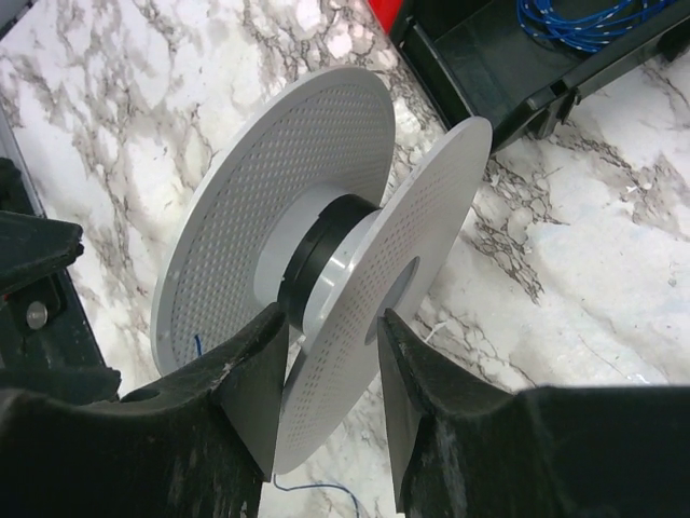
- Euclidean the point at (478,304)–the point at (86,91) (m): 0.452
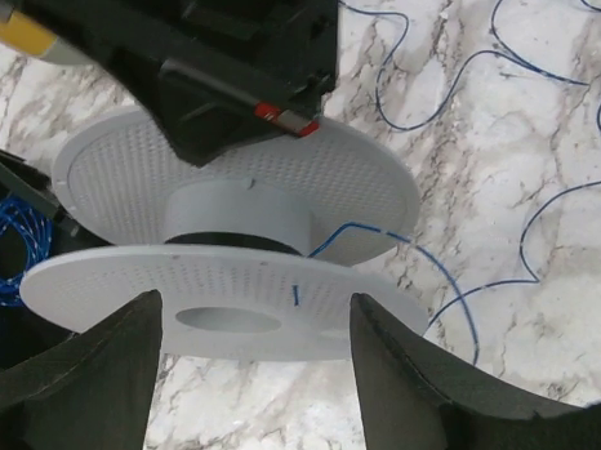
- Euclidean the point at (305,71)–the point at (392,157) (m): 0.092
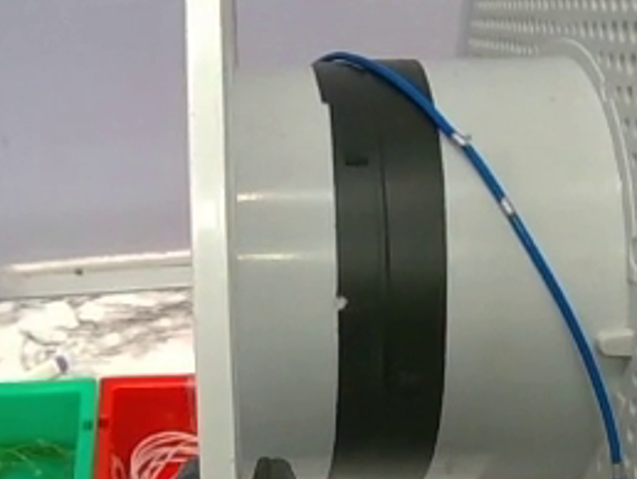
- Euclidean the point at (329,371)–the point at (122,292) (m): 0.622
